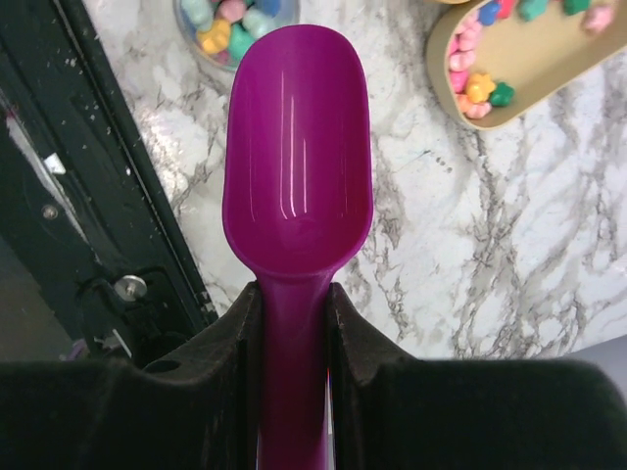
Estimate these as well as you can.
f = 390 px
Prompt: Give the depth of the spot at pixel (313, 127) relative to the camera. I need it in cm. Digits only.
Response: 16.3

Prompt: The spot at pixel (535, 260) and the spot at pixel (62, 313): which of them is farther from the lens?
Response: spot at pixel (535, 260)

Prompt: farther from camera: the spot at pixel (20, 96) or the spot at pixel (144, 289)?
Response: spot at pixel (144, 289)

Prompt: please estimate depth for the spot at pixel (148, 323)
I need it in cm. Digits only.
Response: 39.7

Prompt: What's the camera depth reading for the spot at pixel (259, 122) (cm)? Digits only.
Response: 16.2

